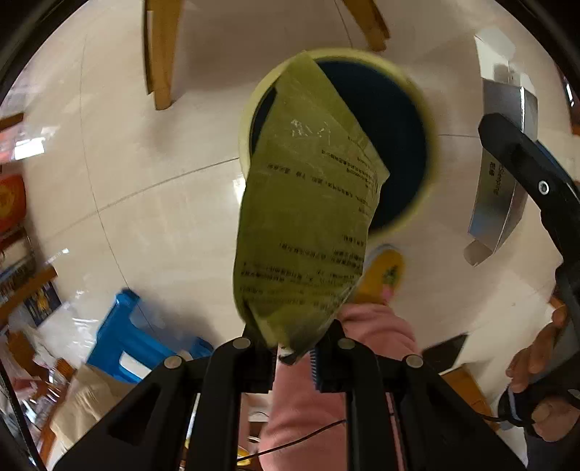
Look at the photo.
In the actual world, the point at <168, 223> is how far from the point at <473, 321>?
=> 110.1 cm
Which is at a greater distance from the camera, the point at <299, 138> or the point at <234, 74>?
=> The point at <234, 74>
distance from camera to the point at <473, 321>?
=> 62.4 cm
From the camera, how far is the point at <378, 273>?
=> 48.1 cm
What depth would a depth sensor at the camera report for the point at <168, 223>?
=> 48.1 cm
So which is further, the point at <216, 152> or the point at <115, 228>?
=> The point at <115, 228>
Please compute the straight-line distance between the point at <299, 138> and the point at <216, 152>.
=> 40.6 cm
